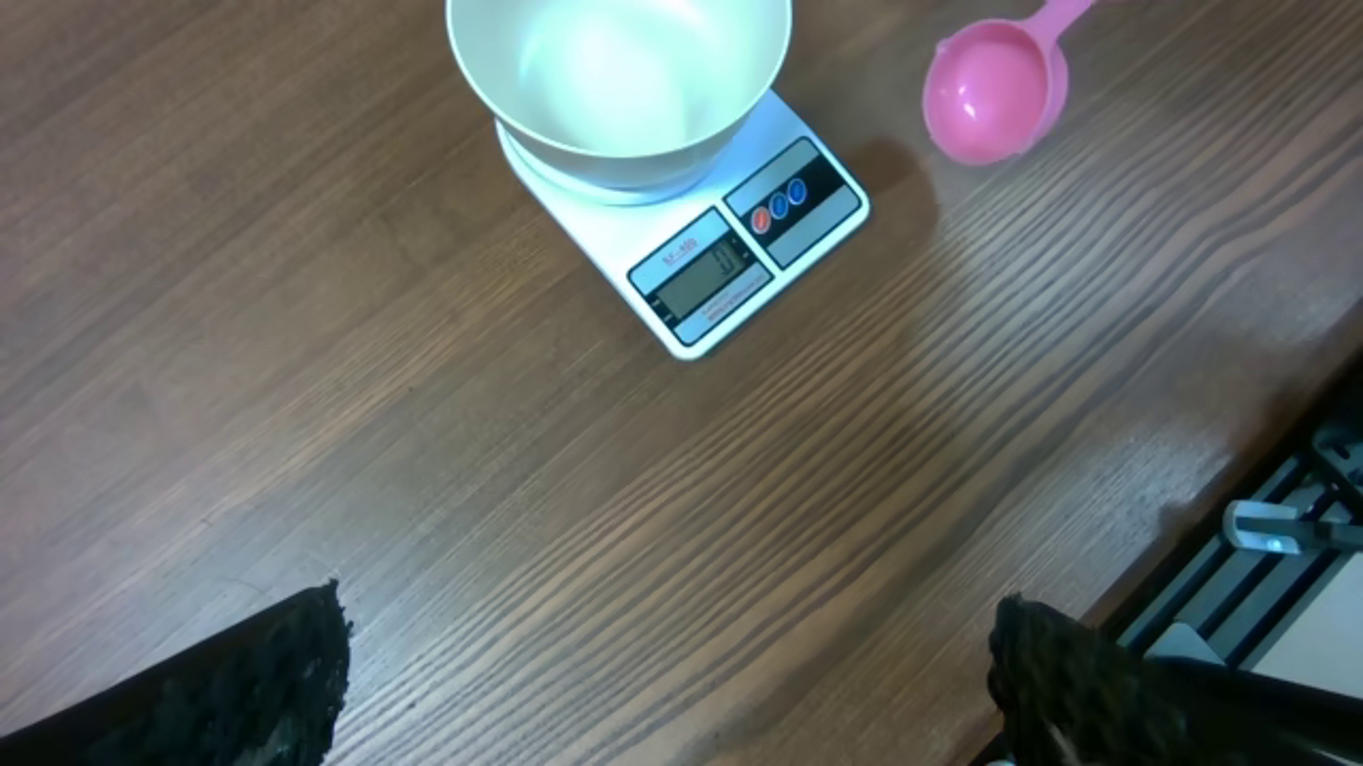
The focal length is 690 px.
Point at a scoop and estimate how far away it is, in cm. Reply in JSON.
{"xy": [995, 92], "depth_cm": 36.3}
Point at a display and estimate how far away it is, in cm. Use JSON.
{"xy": [716, 267], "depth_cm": 39.4}
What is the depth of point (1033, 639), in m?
0.090
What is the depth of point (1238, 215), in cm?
44.0
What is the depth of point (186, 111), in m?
0.420
